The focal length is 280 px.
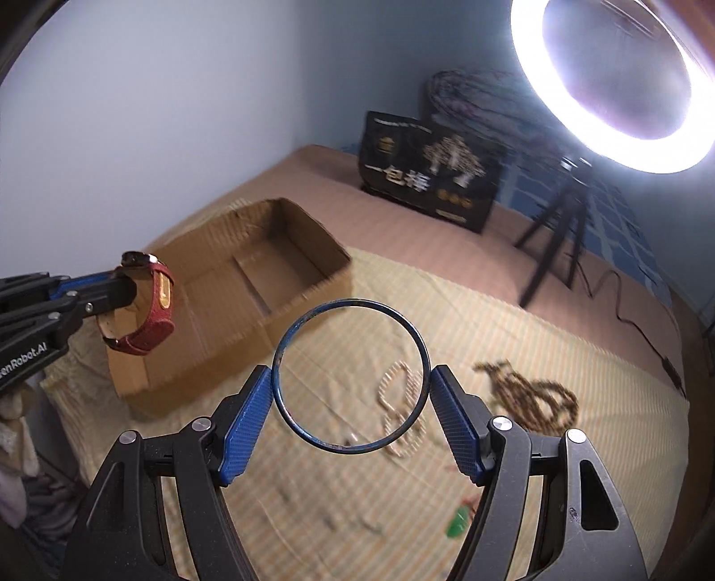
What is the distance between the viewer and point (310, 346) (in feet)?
0.86

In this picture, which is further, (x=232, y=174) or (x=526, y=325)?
(x=232, y=174)

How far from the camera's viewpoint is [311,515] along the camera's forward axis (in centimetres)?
16.2

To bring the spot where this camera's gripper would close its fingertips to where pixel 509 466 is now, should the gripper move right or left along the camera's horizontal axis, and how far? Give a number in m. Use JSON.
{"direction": "right", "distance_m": 0.039}

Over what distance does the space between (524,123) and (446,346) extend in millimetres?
964

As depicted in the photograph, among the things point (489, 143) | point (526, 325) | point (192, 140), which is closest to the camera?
point (526, 325)

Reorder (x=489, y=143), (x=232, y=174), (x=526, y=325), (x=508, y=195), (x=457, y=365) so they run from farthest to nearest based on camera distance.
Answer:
(x=508, y=195) > (x=232, y=174) > (x=489, y=143) > (x=526, y=325) > (x=457, y=365)

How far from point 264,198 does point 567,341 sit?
0.52 meters

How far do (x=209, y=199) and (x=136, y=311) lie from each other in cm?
27.5

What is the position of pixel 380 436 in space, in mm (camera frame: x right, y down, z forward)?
(24, 116, 206)

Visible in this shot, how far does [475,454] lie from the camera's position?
0.06 meters

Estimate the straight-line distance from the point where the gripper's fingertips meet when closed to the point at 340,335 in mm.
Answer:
144

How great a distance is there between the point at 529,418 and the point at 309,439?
8.43 inches

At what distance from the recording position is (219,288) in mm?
305

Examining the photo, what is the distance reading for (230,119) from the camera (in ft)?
1.30

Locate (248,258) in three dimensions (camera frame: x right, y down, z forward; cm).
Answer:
(-13.2, -4.9, 33.1)

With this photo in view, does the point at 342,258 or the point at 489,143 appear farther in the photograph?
the point at 489,143

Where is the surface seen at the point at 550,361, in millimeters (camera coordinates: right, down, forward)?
(222, 72, 243)

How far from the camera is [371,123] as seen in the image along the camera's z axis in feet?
1.26

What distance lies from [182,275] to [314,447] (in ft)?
0.85

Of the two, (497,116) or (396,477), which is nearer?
(396,477)

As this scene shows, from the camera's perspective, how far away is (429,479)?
0.588ft

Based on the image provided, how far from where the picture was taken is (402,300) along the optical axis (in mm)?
303

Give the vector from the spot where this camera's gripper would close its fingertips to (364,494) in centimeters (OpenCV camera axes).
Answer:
(0.9, 11.8, 4.4)

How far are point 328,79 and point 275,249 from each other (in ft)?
1.63

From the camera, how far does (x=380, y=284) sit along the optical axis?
31.7 cm

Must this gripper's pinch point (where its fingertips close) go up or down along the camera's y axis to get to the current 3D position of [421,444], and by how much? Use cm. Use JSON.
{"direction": "down", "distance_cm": 8.6}
